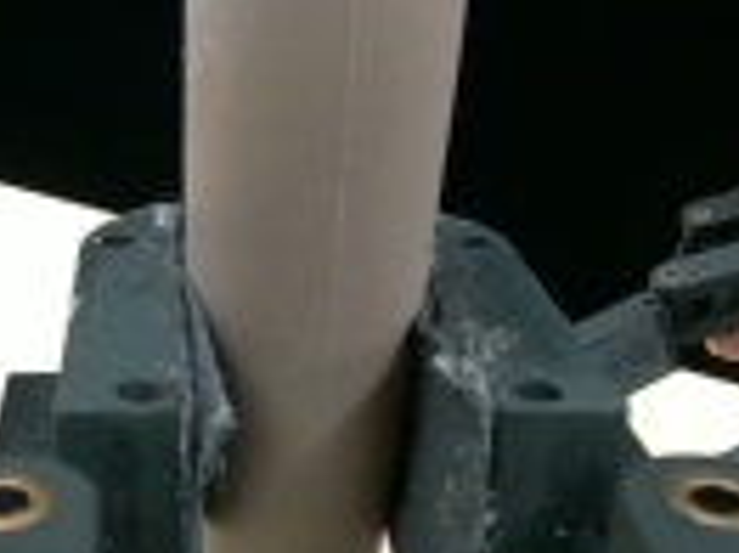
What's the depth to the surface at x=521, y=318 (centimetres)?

~9.3cm

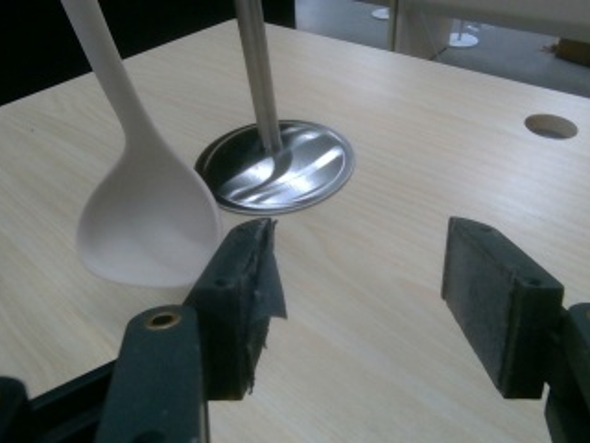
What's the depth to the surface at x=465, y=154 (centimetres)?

~36.0cm

